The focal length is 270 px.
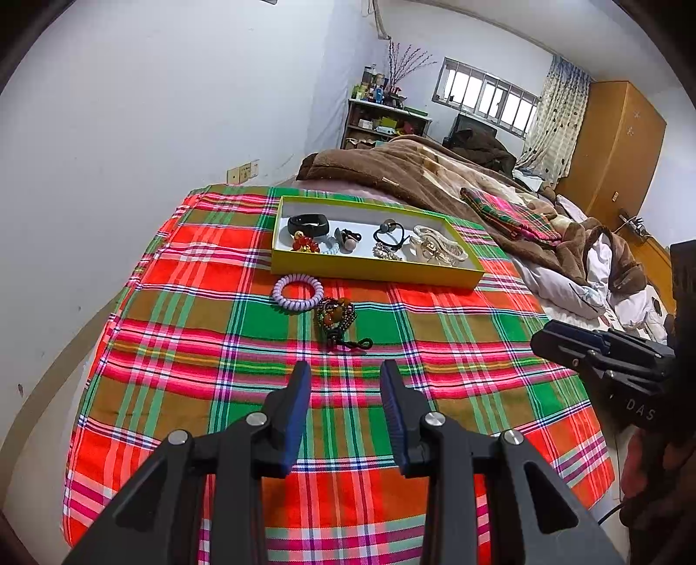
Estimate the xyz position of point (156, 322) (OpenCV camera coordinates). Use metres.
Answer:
(-0.178, 0.023, 0.209)

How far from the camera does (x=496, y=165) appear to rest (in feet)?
6.177

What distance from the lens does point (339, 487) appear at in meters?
0.147

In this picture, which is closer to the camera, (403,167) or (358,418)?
(358,418)

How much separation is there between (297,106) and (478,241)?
4.665 ft

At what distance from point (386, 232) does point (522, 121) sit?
2747mm

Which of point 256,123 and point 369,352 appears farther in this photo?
point 256,123

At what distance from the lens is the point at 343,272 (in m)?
0.298

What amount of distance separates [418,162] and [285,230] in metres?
0.701

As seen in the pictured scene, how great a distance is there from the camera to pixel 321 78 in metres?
1.320

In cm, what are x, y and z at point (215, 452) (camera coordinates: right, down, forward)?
(-4.0, 4.8, 6.7)

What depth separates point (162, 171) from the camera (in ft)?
2.296

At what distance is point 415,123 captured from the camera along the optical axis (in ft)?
6.418

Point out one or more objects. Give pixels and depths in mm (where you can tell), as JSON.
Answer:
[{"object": "yellow tray", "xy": [379, 273], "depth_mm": 305}, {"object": "bead bracelet", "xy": [336, 319]}, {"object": "lilac coil tie", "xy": [298, 292]}]

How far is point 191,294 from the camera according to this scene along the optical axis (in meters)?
0.244

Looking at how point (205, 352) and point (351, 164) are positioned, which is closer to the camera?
point (205, 352)

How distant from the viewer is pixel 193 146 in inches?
30.84

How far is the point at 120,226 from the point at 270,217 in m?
0.670
